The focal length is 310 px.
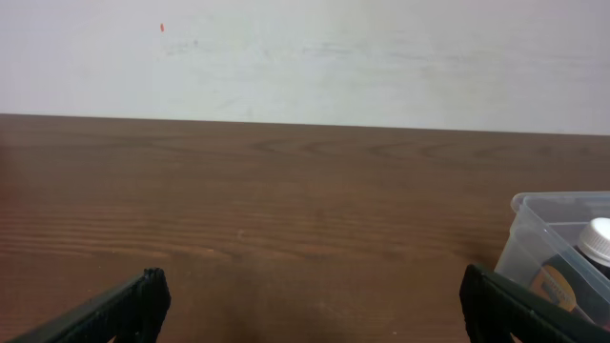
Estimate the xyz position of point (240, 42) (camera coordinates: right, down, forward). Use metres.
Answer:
(-0.116, -0.224, 0.532)

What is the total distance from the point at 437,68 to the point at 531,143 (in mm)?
245

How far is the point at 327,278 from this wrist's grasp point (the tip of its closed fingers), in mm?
220

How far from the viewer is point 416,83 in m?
0.581

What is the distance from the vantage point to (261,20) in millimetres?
515

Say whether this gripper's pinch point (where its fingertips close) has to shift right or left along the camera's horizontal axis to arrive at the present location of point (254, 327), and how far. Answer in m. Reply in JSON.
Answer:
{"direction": "left", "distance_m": 0.043}

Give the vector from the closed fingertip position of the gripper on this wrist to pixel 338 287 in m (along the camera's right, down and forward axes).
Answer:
(0.031, 0.076, 0.199)

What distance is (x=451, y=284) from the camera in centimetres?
30.4

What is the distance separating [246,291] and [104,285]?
130mm

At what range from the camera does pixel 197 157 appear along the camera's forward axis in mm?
487

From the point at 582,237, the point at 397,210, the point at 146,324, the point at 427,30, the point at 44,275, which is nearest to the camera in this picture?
the point at 146,324

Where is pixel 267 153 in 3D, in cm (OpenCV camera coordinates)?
(-6.6, -3.0, 50.7)

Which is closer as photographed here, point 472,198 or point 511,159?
point 472,198

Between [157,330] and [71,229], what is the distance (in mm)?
331

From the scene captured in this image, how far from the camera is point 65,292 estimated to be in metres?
0.272

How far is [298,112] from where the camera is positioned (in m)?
0.602

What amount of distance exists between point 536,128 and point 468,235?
427 mm

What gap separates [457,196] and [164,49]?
0.531m

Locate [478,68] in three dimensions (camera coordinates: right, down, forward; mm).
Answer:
(317, -193, 569)

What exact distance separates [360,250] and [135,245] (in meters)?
0.240

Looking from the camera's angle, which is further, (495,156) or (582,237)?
(495,156)

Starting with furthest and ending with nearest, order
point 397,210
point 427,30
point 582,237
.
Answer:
point 427,30 > point 397,210 > point 582,237

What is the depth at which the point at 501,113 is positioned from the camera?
0.619 meters

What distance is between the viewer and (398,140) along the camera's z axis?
1.892 feet

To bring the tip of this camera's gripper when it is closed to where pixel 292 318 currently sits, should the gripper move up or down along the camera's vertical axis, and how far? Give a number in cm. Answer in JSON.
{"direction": "down", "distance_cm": 9.2}

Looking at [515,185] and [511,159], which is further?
[511,159]

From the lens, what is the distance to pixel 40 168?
0.439 metres
